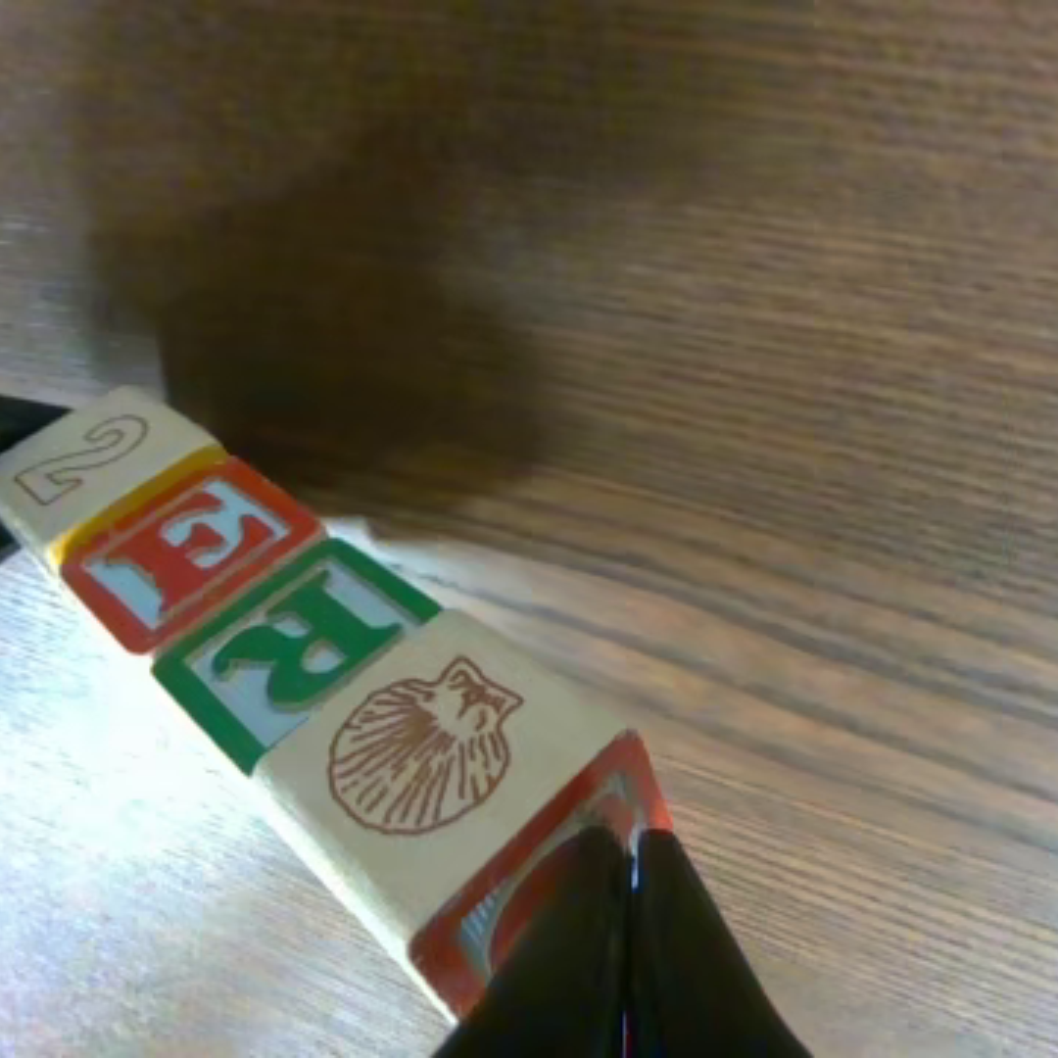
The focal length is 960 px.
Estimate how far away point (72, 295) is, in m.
0.179
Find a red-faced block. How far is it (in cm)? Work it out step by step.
Pixel: (218, 530)
Opposite edges: (95, 614), (275, 486)
Size in the image = √((275 - 95)² + (614 - 486)²) = 221 px
True size ≈ 2.9 cm
Distance = focal length · true size / size in the image = 960 · 2.9 / 221 = 12.6 cm
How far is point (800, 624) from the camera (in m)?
0.147
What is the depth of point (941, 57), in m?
0.117
